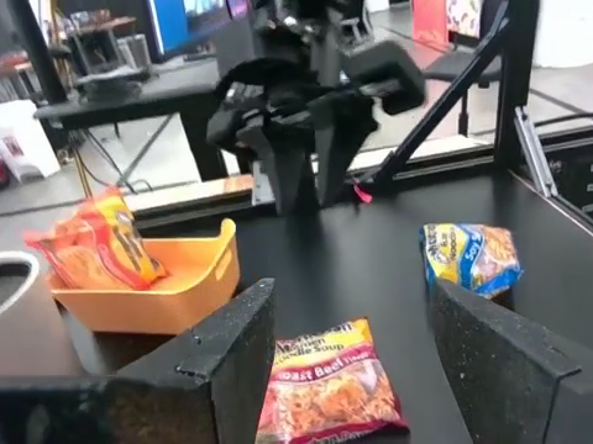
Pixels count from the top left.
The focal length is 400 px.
Passing an item from the spot of the blue-yellow packet at (467, 250) to the spot of the red-maroon Maruchan packet at (332, 401), which image direction does it move: right or left? Answer: left
Sliding the blue-yellow packet at (467, 250) toward the red-maroon Maruchan packet at (332, 401)? Push it left or right, as the camera sees it? Answer: left
